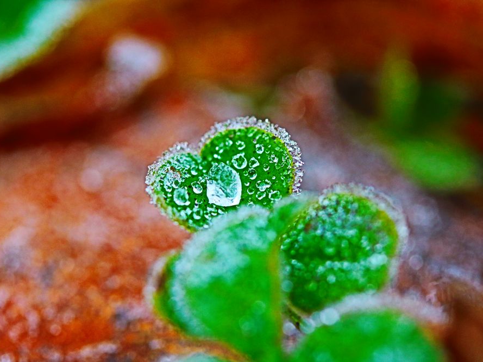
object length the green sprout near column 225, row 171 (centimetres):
1.0
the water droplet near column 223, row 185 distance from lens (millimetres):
53
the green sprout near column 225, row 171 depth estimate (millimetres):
53
